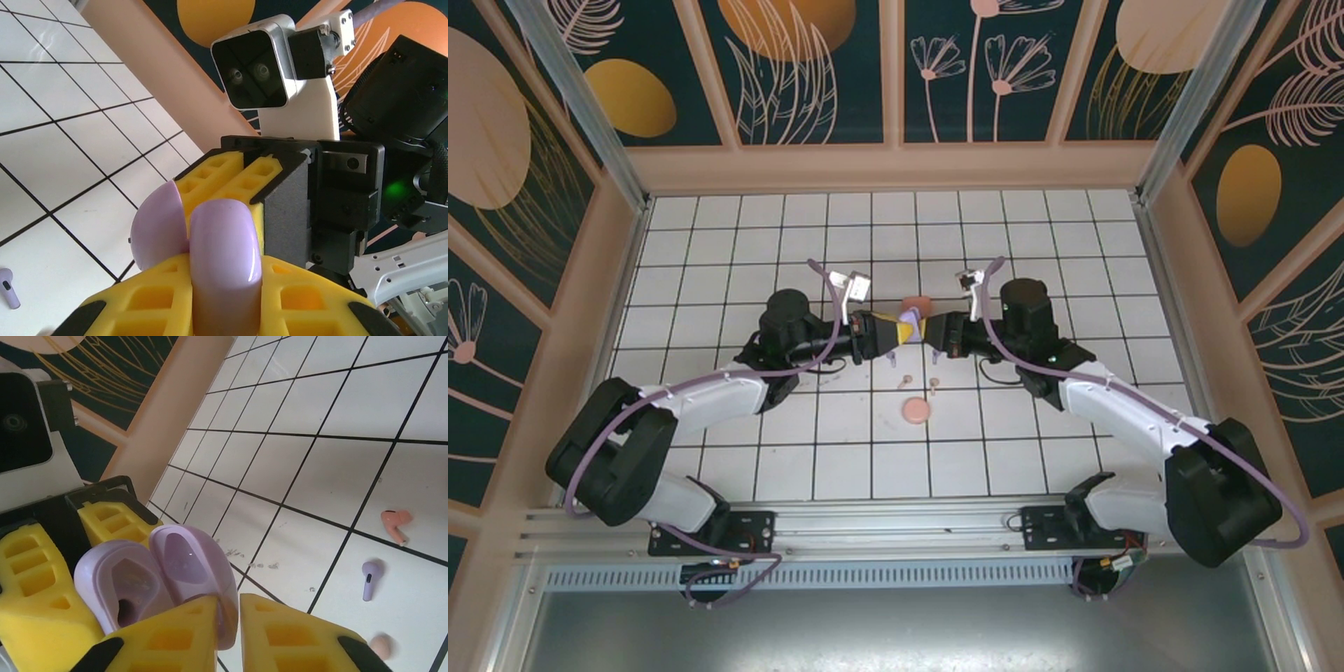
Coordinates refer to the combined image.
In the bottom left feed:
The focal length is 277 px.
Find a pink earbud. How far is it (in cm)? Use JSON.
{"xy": [395, 523], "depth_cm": 23.5}
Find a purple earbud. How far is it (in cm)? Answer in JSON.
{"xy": [369, 578], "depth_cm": 22.7}
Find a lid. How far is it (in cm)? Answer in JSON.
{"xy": [190, 560], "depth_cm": 9.1}
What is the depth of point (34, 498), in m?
0.142
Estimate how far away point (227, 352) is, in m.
0.691
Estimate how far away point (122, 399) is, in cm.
65.7
